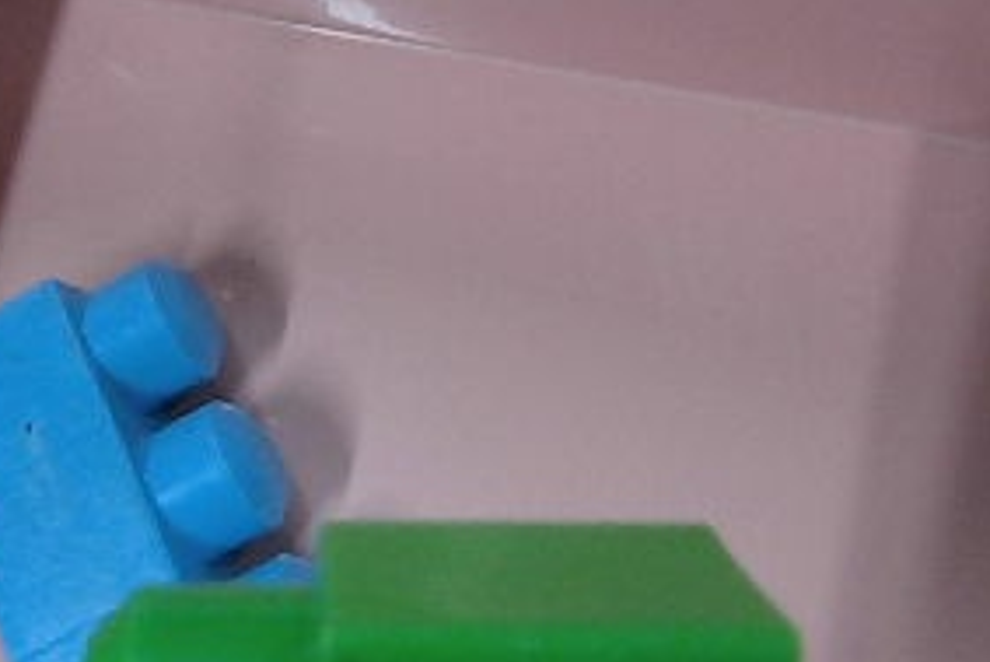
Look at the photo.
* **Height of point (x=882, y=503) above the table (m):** 0.00
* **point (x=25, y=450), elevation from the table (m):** 0.03
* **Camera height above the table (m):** 0.32
